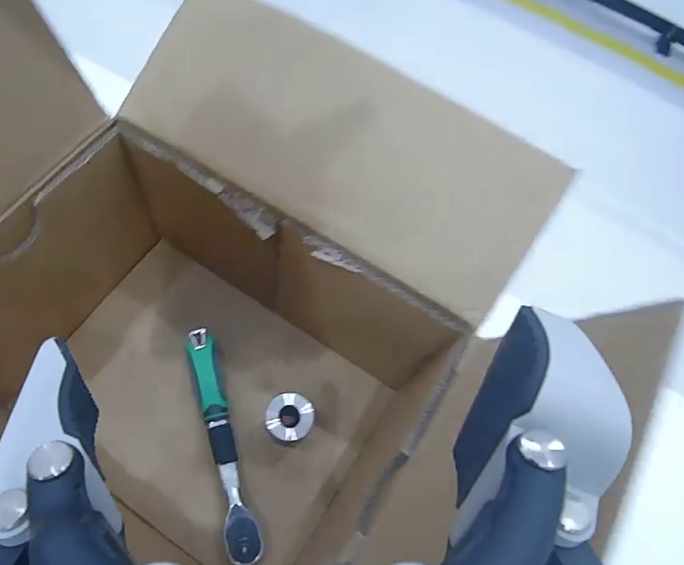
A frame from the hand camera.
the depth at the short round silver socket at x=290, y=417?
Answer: about 0.370 m
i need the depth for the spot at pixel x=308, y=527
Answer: about 0.357 m
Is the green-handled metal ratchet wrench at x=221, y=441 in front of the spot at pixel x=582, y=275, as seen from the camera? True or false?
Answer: true
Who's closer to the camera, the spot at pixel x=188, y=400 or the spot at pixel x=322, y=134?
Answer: the spot at pixel x=322, y=134
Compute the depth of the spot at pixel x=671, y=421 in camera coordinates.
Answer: about 0.453 m
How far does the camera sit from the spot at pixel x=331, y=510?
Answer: about 0.345 m
